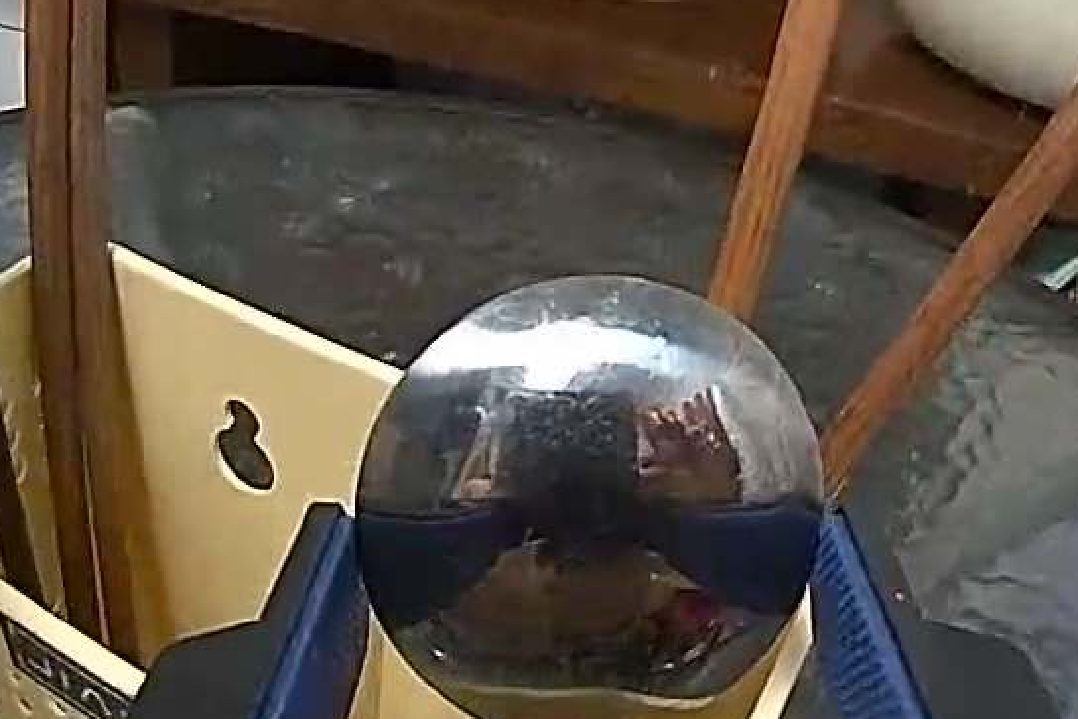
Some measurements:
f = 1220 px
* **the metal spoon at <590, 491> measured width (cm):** 5.0
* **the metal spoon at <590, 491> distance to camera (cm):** 11.5
